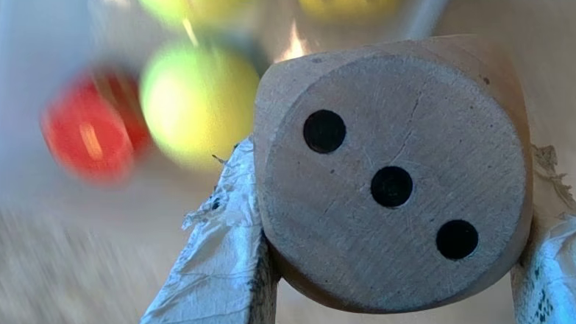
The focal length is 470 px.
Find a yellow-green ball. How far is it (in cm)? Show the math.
Position in the image: (198, 79)
Opposite edges: (187, 167), (204, 47)
Size in pixels = sqrt((204 - 187)^2 + (167 - 47)^2) = 121 px
True size: about 6.9 cm
Depth = focal length * true size / size in pixels = 470 * 6.9 / 121 = 26.8 cm
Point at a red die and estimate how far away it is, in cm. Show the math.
Position in the image: (97, 135)
Opposite edges: (82, 75), (107, 181)
Size in pixels = sqrt((107 - 82)^2 + (181 - 75)^2) = 109 px
True size: about 6.2 cm
Depth = focal length * true size / size in pixels = 470 * 6.2 / 109 = 26.7 cm
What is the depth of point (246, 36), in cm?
29.5
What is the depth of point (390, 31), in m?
0.30
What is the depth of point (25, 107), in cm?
31.6
